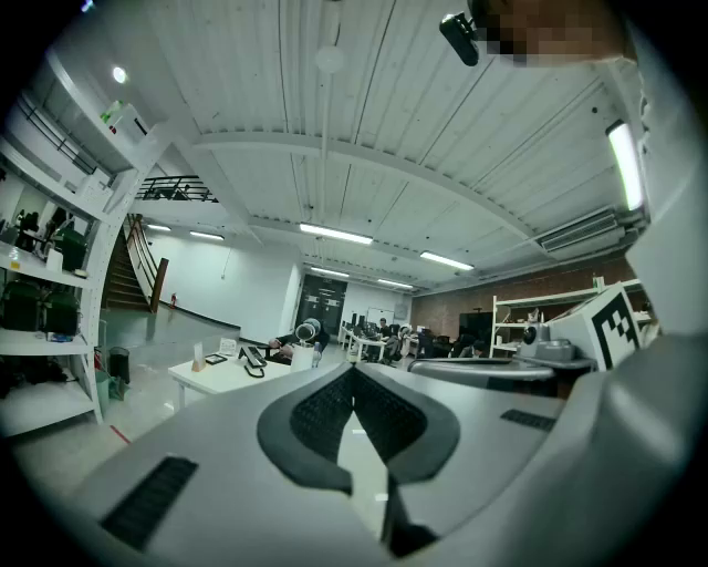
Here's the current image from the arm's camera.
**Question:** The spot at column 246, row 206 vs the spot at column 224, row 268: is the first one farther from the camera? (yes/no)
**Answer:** no

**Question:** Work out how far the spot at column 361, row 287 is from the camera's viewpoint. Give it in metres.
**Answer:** The spot at column 361, row 287 sits 5.12 metres from the camera.

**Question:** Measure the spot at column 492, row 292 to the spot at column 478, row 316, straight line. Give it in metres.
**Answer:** The straight-line distance between the spot at column 492, row 292 and the spot at column 478, row 316 is 0.72 metres.

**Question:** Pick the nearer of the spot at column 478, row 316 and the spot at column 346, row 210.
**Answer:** The spot at column 478, row 316 and the spot at column 346, row 210 differ in depth, and the closer of them is the spot at column 346, row 210.

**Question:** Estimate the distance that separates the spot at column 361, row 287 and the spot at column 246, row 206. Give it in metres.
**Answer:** The Euclidean distance from the spot at column 361, row 287 to the spot at column 246, row 206 measures 3.70 metres.

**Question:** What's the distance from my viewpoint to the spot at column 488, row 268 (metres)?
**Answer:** Along the camera's viewing axis, the spot at column 488, row 268 is 3.67 metres out.

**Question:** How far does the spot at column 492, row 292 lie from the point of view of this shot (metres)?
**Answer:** The scene depth at the spot at column 492, row 292 is 3.44 metres.

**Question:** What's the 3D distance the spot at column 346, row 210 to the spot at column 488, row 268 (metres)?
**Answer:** Measured in 3D, the distance from the spot at column 346, row 210 to the spot at column 488, row 268 is 3.87 metres.

